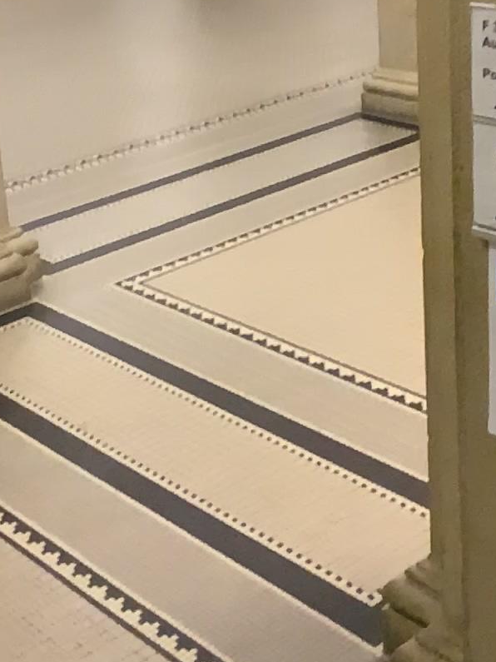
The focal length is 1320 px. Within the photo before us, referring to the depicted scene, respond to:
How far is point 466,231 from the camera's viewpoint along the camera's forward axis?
2.64 m

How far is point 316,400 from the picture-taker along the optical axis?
5002 millimetres

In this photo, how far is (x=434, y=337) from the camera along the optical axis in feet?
9.15

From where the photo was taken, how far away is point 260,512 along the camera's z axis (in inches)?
170

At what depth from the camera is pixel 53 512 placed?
436 cm

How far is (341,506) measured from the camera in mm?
4337
